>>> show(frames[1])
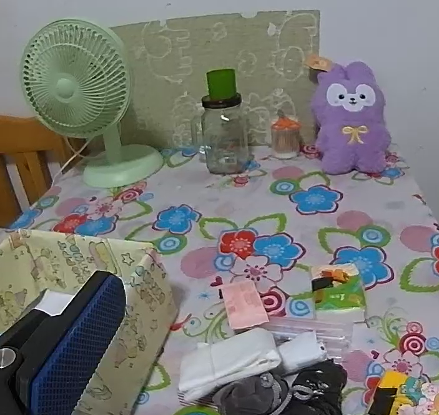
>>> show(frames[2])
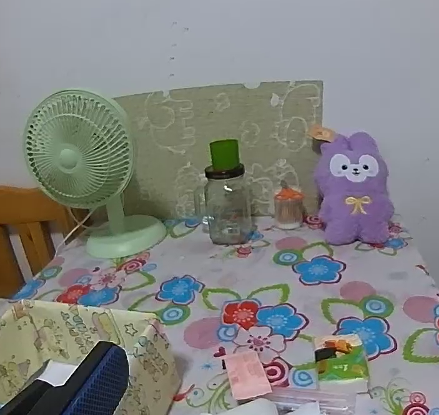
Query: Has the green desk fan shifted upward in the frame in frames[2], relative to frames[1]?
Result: No.
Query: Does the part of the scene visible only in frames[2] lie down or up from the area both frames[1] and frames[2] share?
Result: Up.
